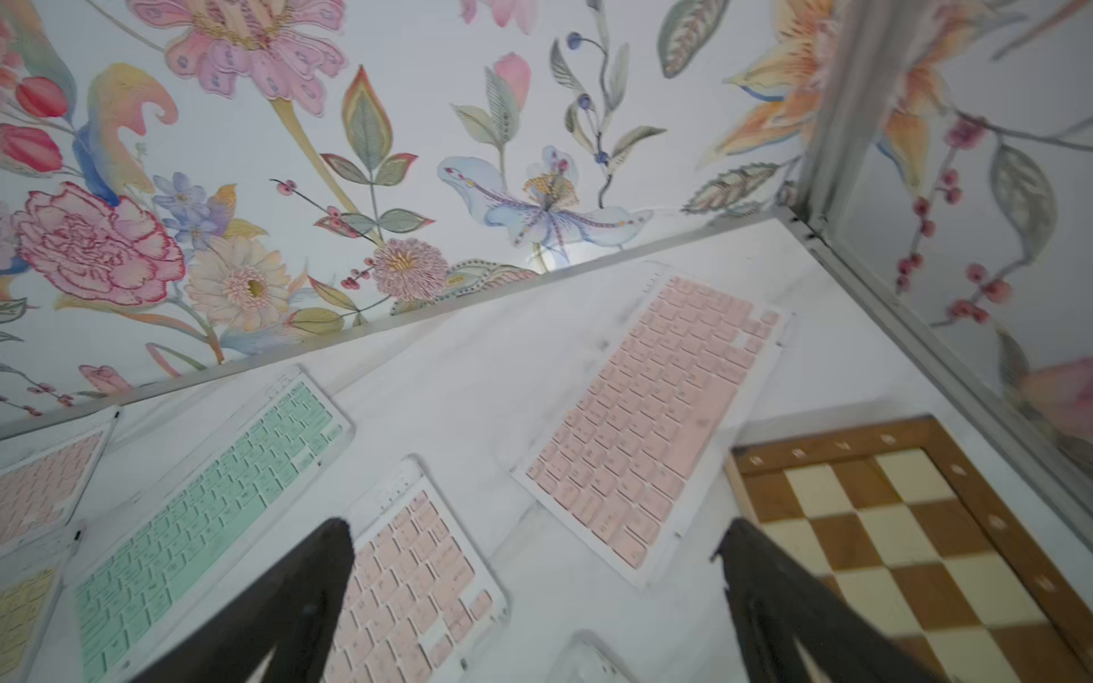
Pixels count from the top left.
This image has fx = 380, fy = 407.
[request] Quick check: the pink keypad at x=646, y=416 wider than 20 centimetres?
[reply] nope
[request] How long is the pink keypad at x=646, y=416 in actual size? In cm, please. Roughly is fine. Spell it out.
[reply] twenty-three centimetres
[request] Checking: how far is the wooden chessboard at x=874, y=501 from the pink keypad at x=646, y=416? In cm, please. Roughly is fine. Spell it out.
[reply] fourteen centimetres
